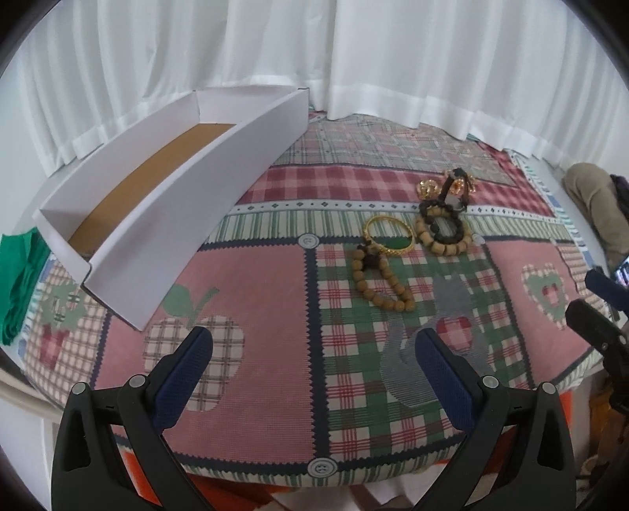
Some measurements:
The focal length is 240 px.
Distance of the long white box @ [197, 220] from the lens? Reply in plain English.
Maybe 24.8 cm.
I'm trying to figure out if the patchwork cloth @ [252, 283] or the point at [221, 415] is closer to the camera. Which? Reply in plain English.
That's the point at [221, 415].
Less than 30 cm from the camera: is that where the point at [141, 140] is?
nope
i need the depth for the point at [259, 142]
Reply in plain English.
31.0 cm from the camera.
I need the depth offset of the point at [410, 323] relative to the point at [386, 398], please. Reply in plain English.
Roughly 4.7 cm farther from the camera.
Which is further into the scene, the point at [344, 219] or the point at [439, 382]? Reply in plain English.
Looks like the point at [344, 219].
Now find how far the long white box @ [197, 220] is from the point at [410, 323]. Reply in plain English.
Around 25.0 cm, point to point.
